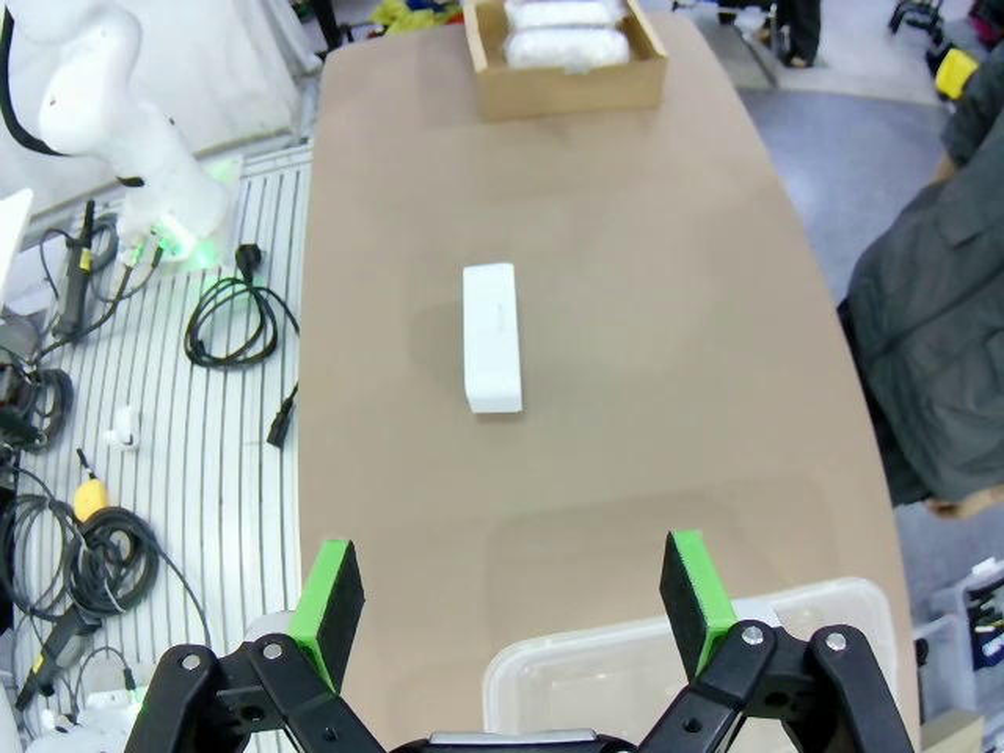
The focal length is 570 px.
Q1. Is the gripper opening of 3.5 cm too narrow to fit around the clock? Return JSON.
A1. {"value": true}

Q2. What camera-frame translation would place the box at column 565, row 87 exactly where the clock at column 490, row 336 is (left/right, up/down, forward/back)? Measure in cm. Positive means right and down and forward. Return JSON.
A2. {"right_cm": -9.0, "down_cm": 33.2, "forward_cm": -14.5}

